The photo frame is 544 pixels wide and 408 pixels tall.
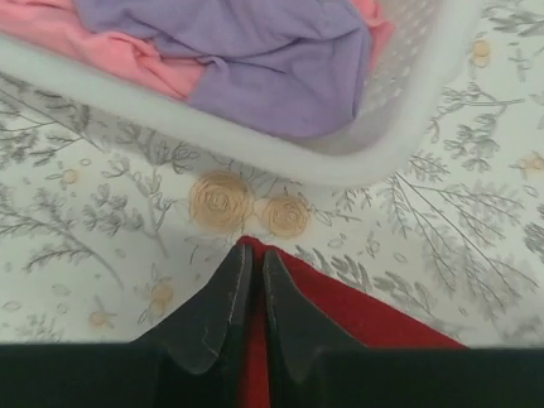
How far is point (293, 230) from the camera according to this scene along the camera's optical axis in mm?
300

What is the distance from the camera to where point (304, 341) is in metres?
0.080

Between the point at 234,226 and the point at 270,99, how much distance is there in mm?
79

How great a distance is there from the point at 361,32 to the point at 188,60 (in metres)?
0.100

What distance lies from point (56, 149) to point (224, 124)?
15.9cm

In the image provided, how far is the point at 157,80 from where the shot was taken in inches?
11.14

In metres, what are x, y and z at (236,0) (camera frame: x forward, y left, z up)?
(0.267, 0.019, 0.110)

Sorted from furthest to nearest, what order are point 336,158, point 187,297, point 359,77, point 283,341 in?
point 187,297 > point 359,77 > point 336,158 > point 283,341

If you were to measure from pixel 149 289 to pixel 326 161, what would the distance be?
15.4 centimetres

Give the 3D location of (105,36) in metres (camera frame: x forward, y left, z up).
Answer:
(0.273, 0.093, 0.094)

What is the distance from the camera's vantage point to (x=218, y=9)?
0.271 meters

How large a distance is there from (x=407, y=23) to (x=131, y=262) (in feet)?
0.665

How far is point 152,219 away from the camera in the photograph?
0.302 m

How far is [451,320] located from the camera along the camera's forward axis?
0.292 meters

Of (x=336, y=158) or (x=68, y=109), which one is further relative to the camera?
(x=68, y=109)

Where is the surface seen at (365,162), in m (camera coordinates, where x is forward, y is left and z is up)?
(0.198, -0.037, 0.017)

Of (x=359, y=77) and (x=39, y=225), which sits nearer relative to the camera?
(x=359, y=77)

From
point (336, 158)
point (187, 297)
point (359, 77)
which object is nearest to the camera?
point (336, 158)

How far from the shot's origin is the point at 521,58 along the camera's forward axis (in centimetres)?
31.1

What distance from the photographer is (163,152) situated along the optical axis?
307mm

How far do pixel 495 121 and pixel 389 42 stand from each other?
0.100 meters

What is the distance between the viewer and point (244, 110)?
0.276m

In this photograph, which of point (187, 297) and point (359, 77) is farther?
point (187, 297)
